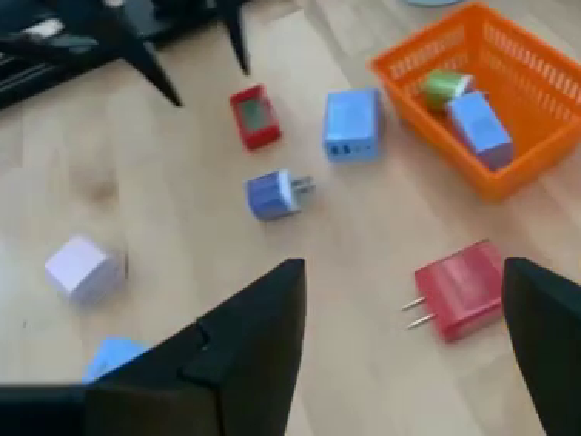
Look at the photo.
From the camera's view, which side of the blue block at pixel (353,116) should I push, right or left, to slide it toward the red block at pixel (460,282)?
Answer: Left
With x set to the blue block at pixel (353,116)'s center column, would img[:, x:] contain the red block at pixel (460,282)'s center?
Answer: Yes
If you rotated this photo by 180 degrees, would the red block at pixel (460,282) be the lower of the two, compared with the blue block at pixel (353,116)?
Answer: No
